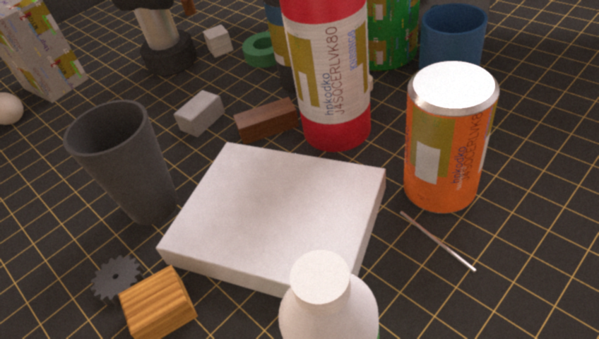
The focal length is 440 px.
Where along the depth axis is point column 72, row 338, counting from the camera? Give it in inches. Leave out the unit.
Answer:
14.3
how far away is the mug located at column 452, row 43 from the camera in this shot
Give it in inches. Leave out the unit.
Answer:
18.1
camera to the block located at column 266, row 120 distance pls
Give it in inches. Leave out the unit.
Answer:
19.1
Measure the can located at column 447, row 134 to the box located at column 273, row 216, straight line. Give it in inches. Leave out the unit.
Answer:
6.4
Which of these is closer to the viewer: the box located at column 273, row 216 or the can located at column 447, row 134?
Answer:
can
